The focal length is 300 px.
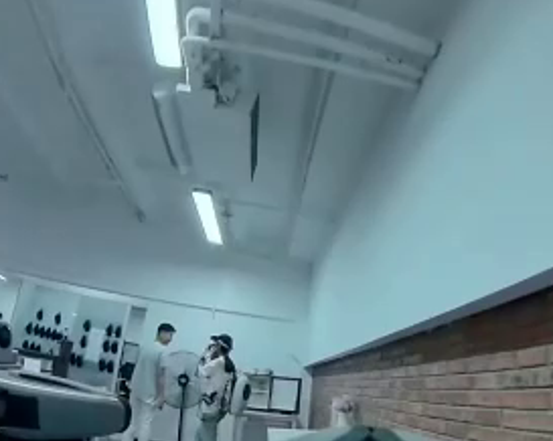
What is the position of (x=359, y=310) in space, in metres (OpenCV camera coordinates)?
(0.497, 0.553, 1.780)

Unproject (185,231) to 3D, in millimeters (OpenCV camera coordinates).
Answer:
(-1424, 151, 4955)

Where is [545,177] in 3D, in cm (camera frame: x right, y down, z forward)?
(59.0, -13.0, 52.5)

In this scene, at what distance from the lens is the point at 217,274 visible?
468.8 cm

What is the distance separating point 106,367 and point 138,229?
9.105ft

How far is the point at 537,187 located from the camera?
1.794 feet

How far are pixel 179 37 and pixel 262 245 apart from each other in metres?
3.260

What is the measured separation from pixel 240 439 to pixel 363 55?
11.779ft

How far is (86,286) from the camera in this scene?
4.589 meters

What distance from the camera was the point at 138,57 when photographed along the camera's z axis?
8.356 feet

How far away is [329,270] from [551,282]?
103.41 inches

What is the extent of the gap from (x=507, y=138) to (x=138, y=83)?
9.772ft

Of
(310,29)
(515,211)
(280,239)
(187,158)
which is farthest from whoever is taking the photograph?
(280,239)

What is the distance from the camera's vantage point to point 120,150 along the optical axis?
11.962ft

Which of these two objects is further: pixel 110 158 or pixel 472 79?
pixel 110 158

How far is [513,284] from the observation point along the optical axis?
0.558m

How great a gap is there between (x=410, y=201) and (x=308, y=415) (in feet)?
10.991

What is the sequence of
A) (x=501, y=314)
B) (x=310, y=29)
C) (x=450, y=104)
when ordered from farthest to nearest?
(x=310, y=29) > (x=450, y=104) > (x=501, y=314)

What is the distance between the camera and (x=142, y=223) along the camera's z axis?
16.370 feet

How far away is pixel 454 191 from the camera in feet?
3.090

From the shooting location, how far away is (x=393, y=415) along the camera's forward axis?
123.1 centimetres

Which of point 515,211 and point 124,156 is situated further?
point 124,156
